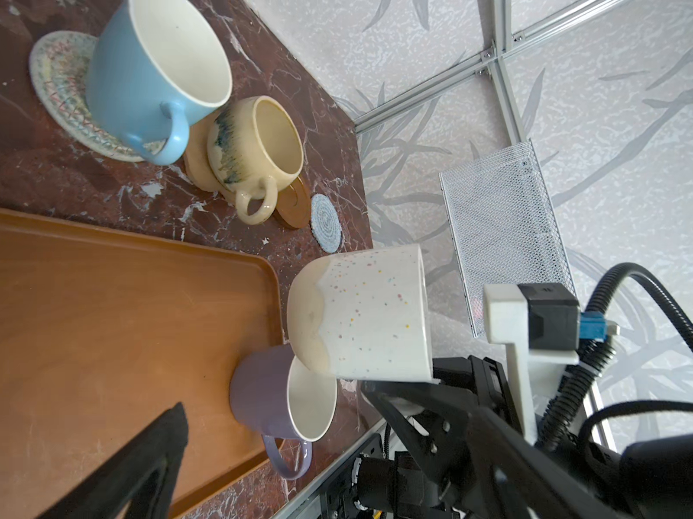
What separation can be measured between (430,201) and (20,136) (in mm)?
755

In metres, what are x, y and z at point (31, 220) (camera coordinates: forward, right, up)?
(0.184, -0.216, 0.025)

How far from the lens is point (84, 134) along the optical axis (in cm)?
22.8

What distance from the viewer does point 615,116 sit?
63.4cm

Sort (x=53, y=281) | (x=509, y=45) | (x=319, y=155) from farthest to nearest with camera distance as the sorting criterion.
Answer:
(x=509, y=45)
(x=319, y=155)
(x=53, y=281)

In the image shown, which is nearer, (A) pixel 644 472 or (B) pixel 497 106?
(A) pixel 644 472

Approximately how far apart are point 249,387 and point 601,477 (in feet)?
0.90

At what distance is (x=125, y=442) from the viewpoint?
0.21m

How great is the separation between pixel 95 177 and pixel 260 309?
8.29 inches

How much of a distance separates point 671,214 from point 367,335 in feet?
2.37

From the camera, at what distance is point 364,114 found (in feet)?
2.87

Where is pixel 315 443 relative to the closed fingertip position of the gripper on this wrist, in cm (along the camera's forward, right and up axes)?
(32.2, -3.8, -19.6)

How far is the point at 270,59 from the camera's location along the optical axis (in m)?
0.51

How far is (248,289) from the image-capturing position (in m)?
0.36

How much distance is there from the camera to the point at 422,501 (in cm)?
39.4

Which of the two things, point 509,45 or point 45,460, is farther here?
point 509,45

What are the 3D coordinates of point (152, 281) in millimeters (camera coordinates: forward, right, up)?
(256, -179, -19)

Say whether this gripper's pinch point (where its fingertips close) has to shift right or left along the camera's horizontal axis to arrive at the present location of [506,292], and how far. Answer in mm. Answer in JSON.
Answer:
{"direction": "right", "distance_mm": 108}

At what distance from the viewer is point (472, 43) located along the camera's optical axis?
714 mm

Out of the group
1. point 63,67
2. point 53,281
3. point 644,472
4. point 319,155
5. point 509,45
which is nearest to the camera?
point 644,472

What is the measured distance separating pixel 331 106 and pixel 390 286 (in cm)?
65.2

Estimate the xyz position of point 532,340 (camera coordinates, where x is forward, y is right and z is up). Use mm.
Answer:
(183, 111, -45)

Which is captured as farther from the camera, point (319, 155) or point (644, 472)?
point (319, 155)

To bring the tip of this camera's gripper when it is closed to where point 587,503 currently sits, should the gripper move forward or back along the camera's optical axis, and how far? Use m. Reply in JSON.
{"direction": "back", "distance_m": 0.032}

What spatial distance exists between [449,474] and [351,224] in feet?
1.72

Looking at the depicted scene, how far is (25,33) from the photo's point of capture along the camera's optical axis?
0.21m

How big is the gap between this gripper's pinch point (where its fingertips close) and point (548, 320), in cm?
15.1
